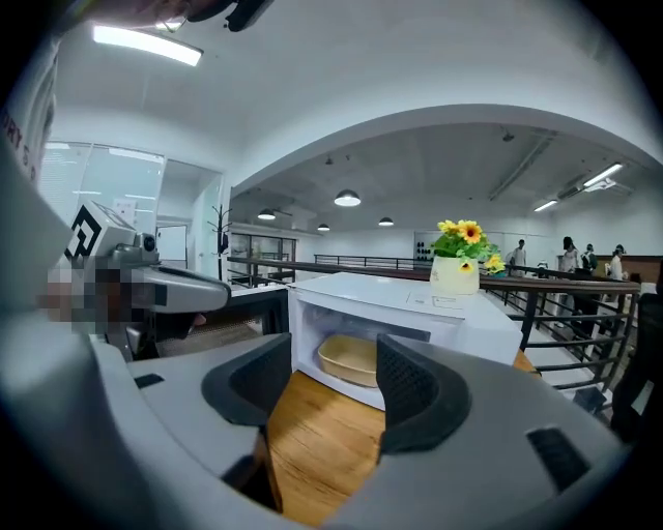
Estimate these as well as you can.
camera to the point at (441, 141) longer than camera to the point at (337, 332)?
yes
Tell me which of the point at (412, 310) and the point at (292, 134) sits nearer to the lens. Tell me briefly.
The point at (412, 310).
How far is the point at (263, 147) from where the picture was taken? Give it in centimeters. Tell me briefly.
Close to 168.1 cm.
What's the z-distance of the point at (440, 340) from the camera? Give it in centimeters. Tell me briefly.
Approximately 19.2 cm.
The point at (444, 300) is how far from the camera? Give it in centimeters. Tell me briefly.
Estimated at 24.0 cm.
What's the distance between the point at (440, 340) and the point at (444, 300)? Give it in centimeters. Tell me briefly.
Just about 7.7 cm.
